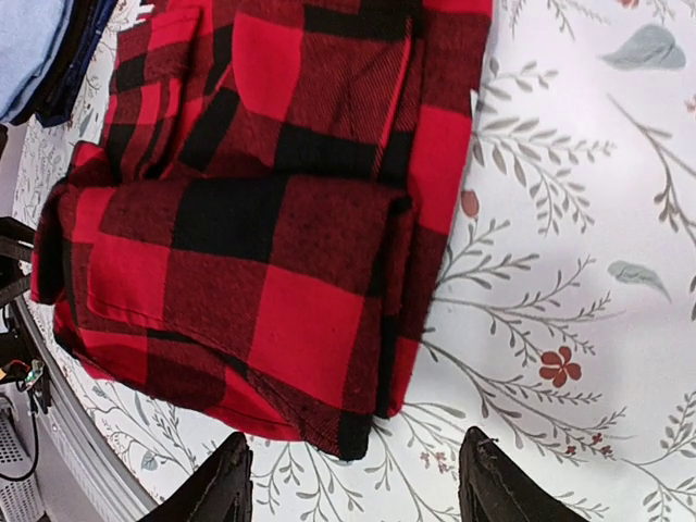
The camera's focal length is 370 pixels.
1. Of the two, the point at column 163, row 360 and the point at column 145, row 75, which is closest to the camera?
point at column 163, row 360
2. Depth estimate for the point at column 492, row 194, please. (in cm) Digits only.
11.5
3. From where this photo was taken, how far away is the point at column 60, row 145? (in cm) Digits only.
29.2
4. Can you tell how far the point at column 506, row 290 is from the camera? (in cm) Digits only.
11.3
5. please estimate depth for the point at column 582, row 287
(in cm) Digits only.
10.1
